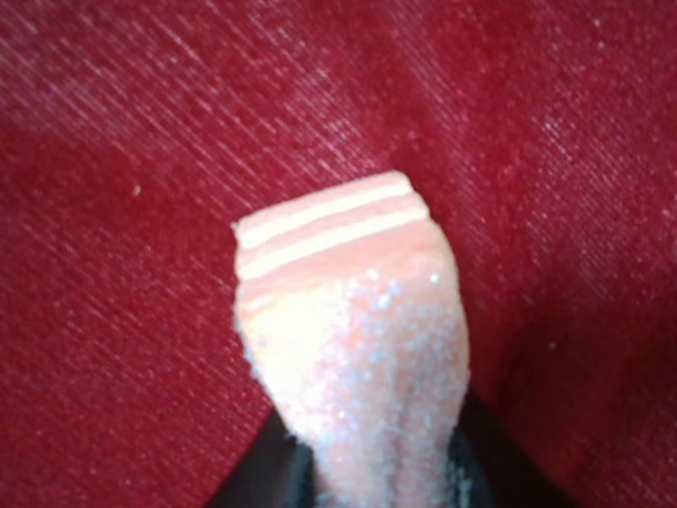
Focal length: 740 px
How far off is the spot at pixel column 600, row 228 from whoever took this picture? Answer in a sentence.

It's roughly 12.5 centimetres from the lens.

How far does the spot at pixel column 98, row 500 lie from the point of view of this shot? Tell me briefly.

Maybe 14.4 centimetres.

Any idea how far the spot at pixel column 104, row 126 is from the spot at pixel column 99, row 342? Tell me briefly.

Approximately 3.8 centimetres.

So how far away from us is the spot at pixel column 340, row 20 in this picture? Answer in a sentence.

Its depth is about 11.1 centimetres.

How far is the spot at pixel column 493, row 255 from where the picture was taken? Tell me briefly.

About 12.6 centimetres from the camera.

For this image, determine the depth of the spot at pixel column 104, row 126. Answer in a sentence.

The depth is 11.6 centimetres.

Quick one: depth of the spot at pixel column 34, row 149? Answer in a sentence.

Its depth is about 11.7 centimetres.

